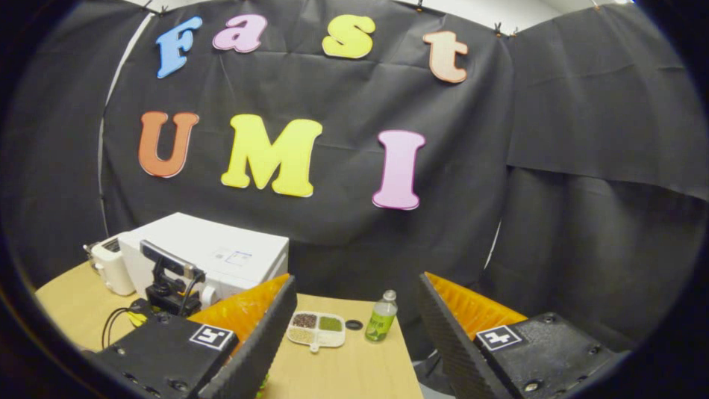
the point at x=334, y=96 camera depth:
0.778 m
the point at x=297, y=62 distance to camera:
0.736 m
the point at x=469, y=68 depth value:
0.716 m
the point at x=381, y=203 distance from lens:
0.839 m
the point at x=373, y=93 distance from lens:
0.769 m
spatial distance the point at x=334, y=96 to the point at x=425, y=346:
1.408 m
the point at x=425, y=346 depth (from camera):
1.006 m
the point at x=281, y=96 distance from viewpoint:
0.774 m
